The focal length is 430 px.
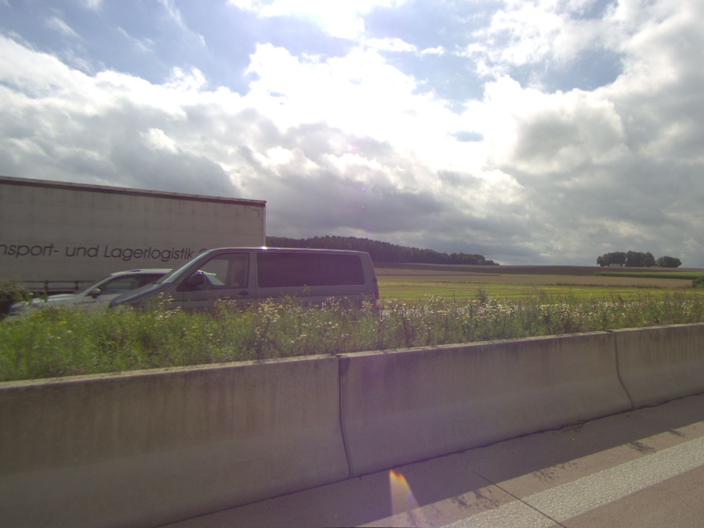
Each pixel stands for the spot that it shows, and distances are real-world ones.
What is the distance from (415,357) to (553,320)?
238 cm

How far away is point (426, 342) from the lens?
3.91 meters

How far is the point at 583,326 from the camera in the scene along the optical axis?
495 centimetres

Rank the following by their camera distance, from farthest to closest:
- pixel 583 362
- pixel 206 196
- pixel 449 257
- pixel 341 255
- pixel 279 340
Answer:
1. pixel 206 196
2. pixel 449 257
3. pixel 341 255
4. pixel 583 362
5. pixel 279 340

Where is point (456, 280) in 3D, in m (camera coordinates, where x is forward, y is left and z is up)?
(9.41, -2.31, -0.35)

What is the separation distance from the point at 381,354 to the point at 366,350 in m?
0.13

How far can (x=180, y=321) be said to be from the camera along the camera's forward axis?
13.7ft

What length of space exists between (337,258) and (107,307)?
6.04m

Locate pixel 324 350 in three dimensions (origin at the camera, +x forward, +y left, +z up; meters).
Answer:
(3.50, 0.22, -0.67)

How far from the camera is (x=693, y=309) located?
620 centimetres

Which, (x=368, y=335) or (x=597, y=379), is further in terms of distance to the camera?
(x=597, y=379)

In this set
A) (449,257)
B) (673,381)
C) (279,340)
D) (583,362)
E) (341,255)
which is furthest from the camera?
(449,257)

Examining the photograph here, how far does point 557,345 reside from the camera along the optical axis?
443cm

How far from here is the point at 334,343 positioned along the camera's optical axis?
3.36m

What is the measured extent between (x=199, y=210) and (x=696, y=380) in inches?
504

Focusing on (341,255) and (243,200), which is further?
(243,200)

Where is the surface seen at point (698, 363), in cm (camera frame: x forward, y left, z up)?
(561, -465, -129)

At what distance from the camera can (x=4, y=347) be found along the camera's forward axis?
3.17 m

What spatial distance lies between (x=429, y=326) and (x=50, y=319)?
3.51 metres

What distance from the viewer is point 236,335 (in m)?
3.59

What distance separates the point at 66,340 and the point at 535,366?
4.14m

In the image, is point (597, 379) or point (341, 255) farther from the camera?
point (341, 255)

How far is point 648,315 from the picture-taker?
5.63 meters
